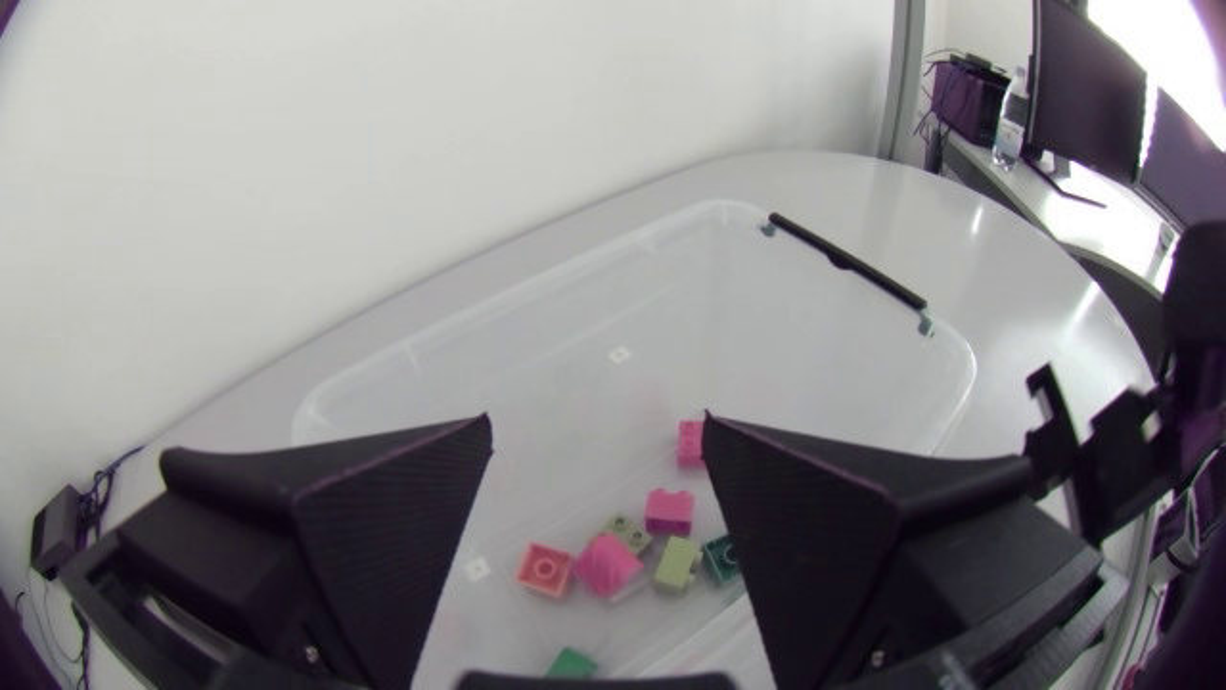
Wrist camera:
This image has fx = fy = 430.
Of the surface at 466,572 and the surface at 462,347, the surface at 462,347 is higher.
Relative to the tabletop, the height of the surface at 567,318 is 0.150 m.
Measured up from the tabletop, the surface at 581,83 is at 0.183 m.
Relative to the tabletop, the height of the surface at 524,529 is 0.000 m.
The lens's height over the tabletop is 0.307 m.
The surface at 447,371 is 0.155 m above the tabletop.
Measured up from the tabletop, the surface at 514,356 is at 0.145 m.
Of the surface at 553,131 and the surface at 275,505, the surface at 553,131 is lower.
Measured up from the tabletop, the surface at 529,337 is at 0.151 m.
